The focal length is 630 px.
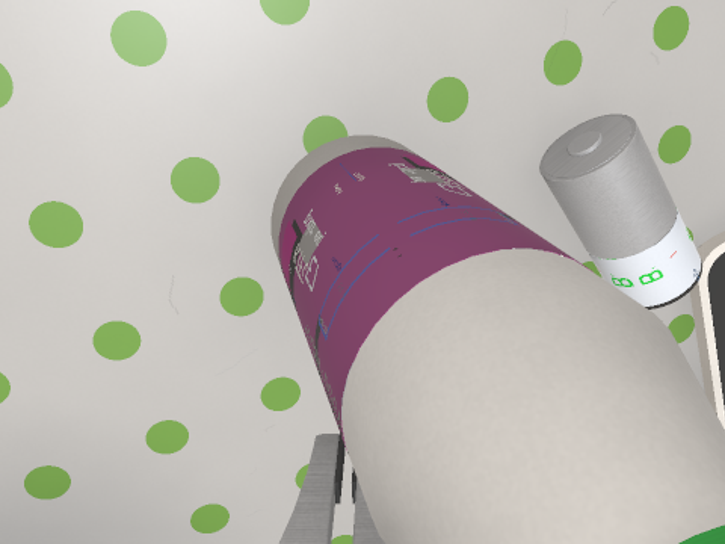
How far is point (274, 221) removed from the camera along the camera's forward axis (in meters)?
0.16

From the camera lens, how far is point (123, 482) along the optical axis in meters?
0.18

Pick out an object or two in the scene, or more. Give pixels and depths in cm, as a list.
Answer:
- bottle (496, 370): 6.7 cm
- battery (623, 210): 15.6 cm

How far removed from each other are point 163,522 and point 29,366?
62 mm

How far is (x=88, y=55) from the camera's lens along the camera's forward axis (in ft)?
0.45

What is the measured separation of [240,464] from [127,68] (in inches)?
4.44

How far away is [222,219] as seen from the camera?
0.518 ft

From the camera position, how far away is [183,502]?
0.19 metres

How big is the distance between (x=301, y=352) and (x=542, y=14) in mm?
109

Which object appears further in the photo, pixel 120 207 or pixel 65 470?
pixel 65 470

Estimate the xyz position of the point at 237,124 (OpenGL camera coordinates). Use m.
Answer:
(-0.029, 0.035, -0.150)

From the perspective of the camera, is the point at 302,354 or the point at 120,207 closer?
the point at 120,207

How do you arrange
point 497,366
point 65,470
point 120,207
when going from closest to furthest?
point 497,366 < point 120,207 < point 65,470

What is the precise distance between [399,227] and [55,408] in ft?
0.38

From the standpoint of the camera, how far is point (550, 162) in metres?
0.17

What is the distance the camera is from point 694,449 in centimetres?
6.0

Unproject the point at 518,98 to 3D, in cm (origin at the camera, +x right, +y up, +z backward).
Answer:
(4.1, 4.5, -16.5)

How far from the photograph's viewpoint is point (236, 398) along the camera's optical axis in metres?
0.18
